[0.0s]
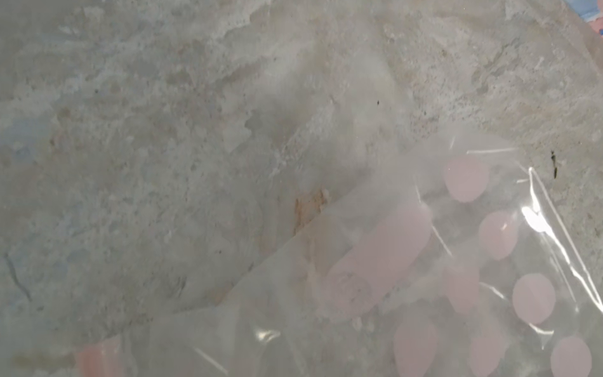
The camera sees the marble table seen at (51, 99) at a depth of 8.2 inches.
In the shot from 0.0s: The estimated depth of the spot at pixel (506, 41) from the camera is 13.5 inches.
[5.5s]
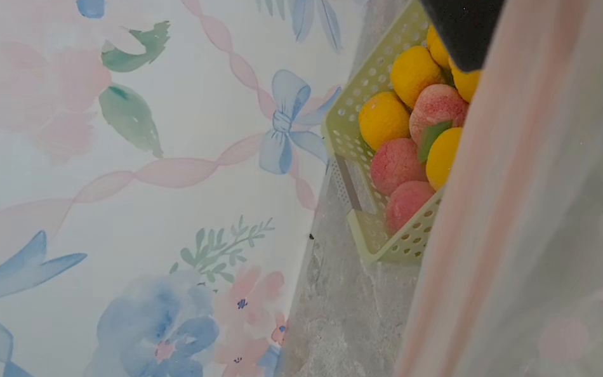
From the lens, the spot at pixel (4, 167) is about 19.4 inches away.
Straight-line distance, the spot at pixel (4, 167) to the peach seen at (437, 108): 17.0 inches.
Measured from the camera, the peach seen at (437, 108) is 15.3 inches away.
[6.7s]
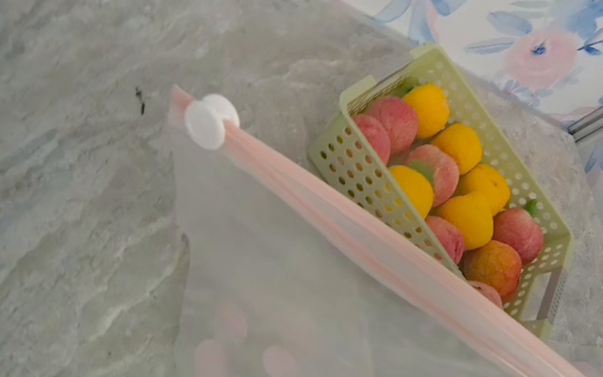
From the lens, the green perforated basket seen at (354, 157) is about 15.2 inches away.
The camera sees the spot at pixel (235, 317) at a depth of 13.6 inches.
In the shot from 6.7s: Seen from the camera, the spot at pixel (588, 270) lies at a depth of 24.1 inches.
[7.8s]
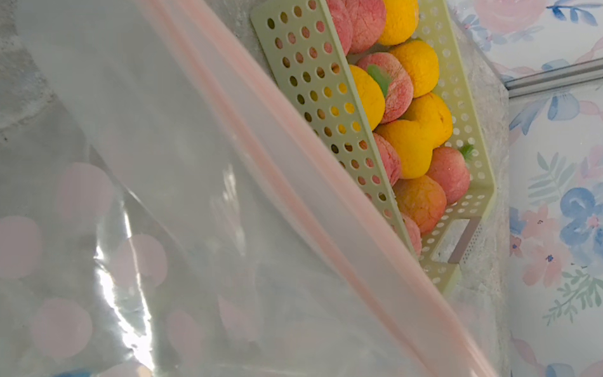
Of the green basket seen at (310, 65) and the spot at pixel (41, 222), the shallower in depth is the spot at pixel (41, 222).
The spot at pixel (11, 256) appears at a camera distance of 9.6 inches.
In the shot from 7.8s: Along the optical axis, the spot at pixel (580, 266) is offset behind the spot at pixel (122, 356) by 16.3 inches.
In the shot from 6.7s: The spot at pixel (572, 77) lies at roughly 27.4 inches from the camera.
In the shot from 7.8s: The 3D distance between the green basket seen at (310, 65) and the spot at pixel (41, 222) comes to 7.4 inches.
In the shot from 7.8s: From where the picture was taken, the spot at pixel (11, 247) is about 9.5 inches away.
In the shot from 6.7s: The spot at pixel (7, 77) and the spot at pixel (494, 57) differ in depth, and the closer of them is the spot at pixel (7, 77).
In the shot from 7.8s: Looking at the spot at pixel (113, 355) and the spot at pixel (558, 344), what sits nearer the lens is the spot at pixel (113, 355).
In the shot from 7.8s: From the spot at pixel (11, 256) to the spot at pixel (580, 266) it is 30.8 inches.
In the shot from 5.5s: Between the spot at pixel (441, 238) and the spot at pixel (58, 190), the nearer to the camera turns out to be the spot at pixel (441, 238).
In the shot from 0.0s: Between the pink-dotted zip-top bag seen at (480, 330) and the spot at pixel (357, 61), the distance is 6.8 inches.
